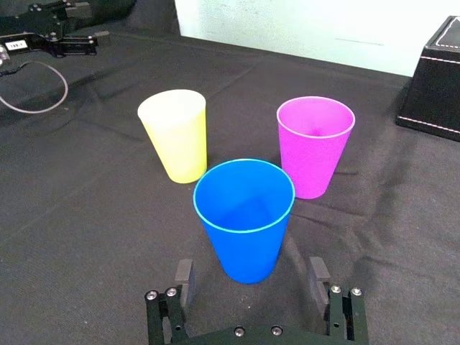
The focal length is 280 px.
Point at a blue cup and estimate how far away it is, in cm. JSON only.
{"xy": [243, 198], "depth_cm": 22.3}
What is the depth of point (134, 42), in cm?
68.6
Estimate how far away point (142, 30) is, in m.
0.751
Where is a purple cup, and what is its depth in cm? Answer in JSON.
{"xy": [315, 125], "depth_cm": 27.6}
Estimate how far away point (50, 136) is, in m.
0.402
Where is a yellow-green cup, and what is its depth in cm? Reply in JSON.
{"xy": [181, 143], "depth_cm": 26.3}
